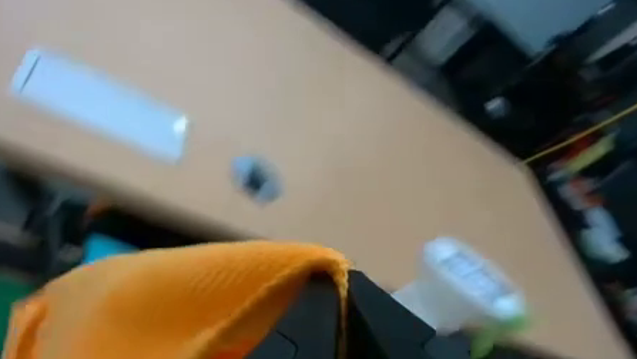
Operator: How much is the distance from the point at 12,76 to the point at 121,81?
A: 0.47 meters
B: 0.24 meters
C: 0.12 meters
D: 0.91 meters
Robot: C
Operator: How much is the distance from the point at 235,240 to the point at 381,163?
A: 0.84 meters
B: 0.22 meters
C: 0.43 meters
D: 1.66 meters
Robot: C
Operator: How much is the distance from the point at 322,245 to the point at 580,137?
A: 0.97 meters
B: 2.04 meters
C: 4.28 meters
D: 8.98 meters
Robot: B
